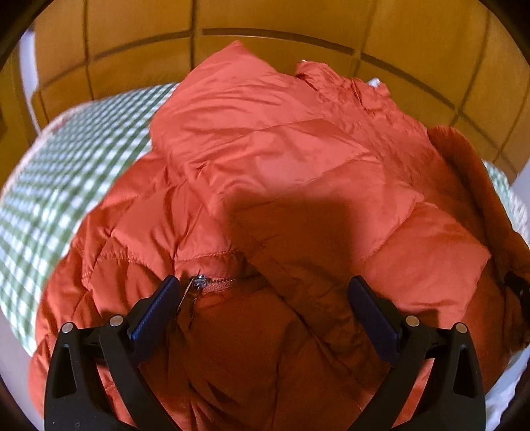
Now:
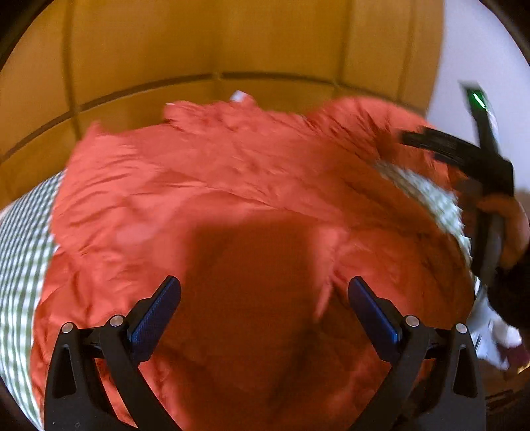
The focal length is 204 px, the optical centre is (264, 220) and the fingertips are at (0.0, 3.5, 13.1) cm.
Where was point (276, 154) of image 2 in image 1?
[412, 154]
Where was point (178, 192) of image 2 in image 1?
[339, 146]
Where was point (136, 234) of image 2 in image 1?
[287, 171]
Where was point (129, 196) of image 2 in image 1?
[279, 126]
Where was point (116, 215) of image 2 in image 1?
[261, 140]
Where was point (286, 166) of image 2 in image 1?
[421, 171]
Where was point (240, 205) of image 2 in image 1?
[408, 191]
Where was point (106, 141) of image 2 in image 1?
[251, 62]
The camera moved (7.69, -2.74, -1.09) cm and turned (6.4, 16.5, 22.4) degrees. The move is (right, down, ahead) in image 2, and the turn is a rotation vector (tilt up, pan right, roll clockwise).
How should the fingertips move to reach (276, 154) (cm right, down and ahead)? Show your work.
In image 1: (412, 154)
Lens distortion: too large to triangulate
Estimated depth ≈ 29.4 cm
Right of the camera ≈ 1.7 cm
Down from the camera ≈ -9.9 cm
From the fingertips = (right, down, depth) − fingertips = (1.7, -9.9, 29.4) − (0.0, 3.5, 13.1) = (1.7, -13.4, 16.3) cm
Between the fingers? no
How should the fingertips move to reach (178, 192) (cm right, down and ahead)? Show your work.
In image 1: (339, 146)
Lens distortion: too large to triangulate
Estimated depth ≈ 18.2 cm
Right of the camera ≈ -8.3 cm
Down from the camera ≈ -2.7 cm
From the fingertips = (right, down, depth) − fingertips = (-8.3, -2.7, 18.2) − (0.0, 3.5, 13.1) = (-8.3, -6.2, 5.1) cm
Between the fingers? no
